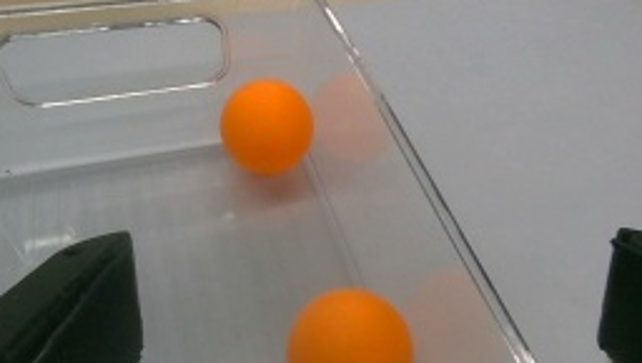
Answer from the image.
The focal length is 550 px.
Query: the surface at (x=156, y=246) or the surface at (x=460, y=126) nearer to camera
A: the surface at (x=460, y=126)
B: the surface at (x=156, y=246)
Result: B
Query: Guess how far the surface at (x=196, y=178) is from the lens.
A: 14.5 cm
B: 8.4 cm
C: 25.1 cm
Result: C
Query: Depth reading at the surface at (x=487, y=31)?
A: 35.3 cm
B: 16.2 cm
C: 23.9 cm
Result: A
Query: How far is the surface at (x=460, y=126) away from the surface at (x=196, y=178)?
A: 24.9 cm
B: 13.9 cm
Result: B
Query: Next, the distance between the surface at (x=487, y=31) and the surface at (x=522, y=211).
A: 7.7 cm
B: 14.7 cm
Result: B
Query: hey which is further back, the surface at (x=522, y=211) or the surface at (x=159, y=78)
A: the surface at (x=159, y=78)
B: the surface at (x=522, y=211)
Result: A
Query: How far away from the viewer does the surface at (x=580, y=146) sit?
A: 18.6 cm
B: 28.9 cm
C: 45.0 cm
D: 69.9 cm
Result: B
